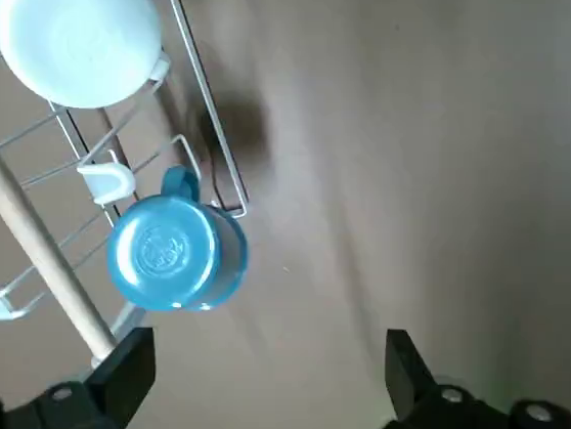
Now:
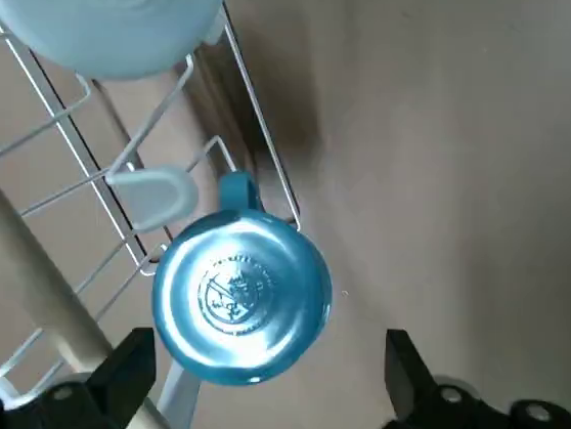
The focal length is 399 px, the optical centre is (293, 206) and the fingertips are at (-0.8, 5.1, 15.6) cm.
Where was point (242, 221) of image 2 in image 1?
[171, 203]
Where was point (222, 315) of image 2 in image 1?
[152, 266]
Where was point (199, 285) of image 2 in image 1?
[137, 243]
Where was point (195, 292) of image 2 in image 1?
[134, 247]
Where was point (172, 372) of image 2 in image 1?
[126, 307]
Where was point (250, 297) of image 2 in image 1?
[174, 253]
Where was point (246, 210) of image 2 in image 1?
[175, 196]
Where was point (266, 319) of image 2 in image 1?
[184, 268]
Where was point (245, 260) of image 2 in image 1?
[171, 229]
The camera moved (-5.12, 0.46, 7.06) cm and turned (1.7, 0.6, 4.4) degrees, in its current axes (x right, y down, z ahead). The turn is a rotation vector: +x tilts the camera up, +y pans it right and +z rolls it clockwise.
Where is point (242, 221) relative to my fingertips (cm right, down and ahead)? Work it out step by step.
Match in image 1: (171, 203)
Lens distortion: small
Corrected for the turn = (171, 203) rotated by (-1.7, -0.6, -4.4) degrees = (167, 224)
Shift in x = 167 - 242 = -75 px
Pixels from centre = 167 - 293 = -126 px
Depth = (focal length * move right - pixels from centre * move ahead) / shift = (399 * (-5.12) - (-126) * 7.06) / (-75) = (-2042.88 - (-889.56)) / (-75) = -1153.32 / (-75) = 15.4 cm
Right of the camera = (x - centre x) * depth / focal length = (242 - 293) * 15.4 / 399 = -2.0 cm
Down from the camera = (y - centre y) * depth / focal length = (221 - 206) * 15.4 / 399 = 0.6 cm
Offset = (right, down, depth) - fingertips = (-2.0, 0.6, 15.4) - (-0.8, 5.1, 15.6) = (-1.2, -4.5, -0.2) cm
Is that point where the fingertips would close? no
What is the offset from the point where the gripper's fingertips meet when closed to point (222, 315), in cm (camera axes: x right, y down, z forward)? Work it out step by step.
Match in image 1: (152, 266)
Lens distortion: small
Corrected for the turn = (152, 266) rotated by (-1.7, -0.6, -4.4) degrees = (152, 289)
Shift in x = 152 - 222 = -70 px
Pixels from centre = 152 - 293 = -141 px
Depth = (focal length * move right - pixels from centre * move ahead) / shift = (399 * (-5.12) - (-141) * 7.06) / (-70) = (-2042.88 - (-995.46)) / (-70) = -1047.42 / (-70) = 15.0 cm
Right of the camera = (x - centre x) * depth / focal length = (222 - 293) * 15.0 / 399 = -2.7 cm
Down from the camera = (y - centre y) * depth / focal length = (315 - 206) * 15.0 / 399 = 4.1 cm
Offset = (right, down, depth) - fingertips = (-2.7, 4.1, 15.0) - (-0.8, 5.1, 15.6) = (-1.9, -1.0, -0.6) cm
Is that point where the fingertips would close? maybe
